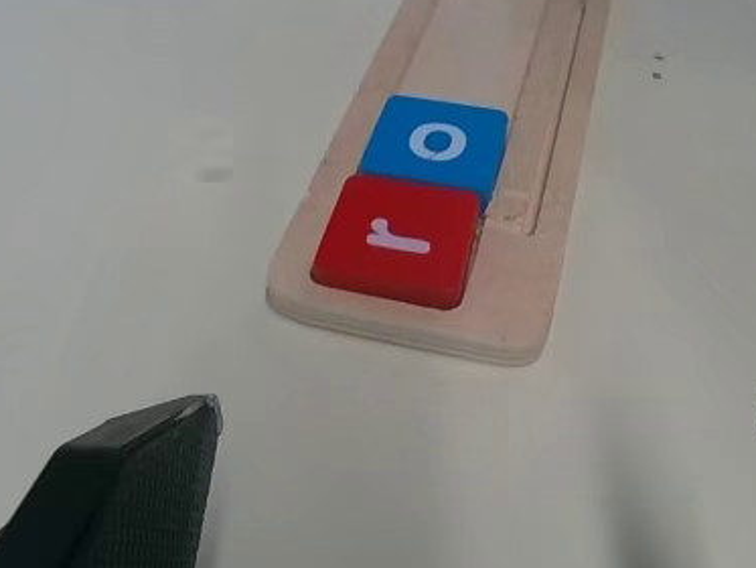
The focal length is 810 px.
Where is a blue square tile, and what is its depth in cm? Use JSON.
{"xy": [430, 140], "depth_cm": 19.1}
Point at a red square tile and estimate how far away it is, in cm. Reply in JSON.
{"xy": [398, 238], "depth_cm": 17.0}
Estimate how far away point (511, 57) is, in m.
0.231
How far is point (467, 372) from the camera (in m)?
0.167
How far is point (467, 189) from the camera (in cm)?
18.0
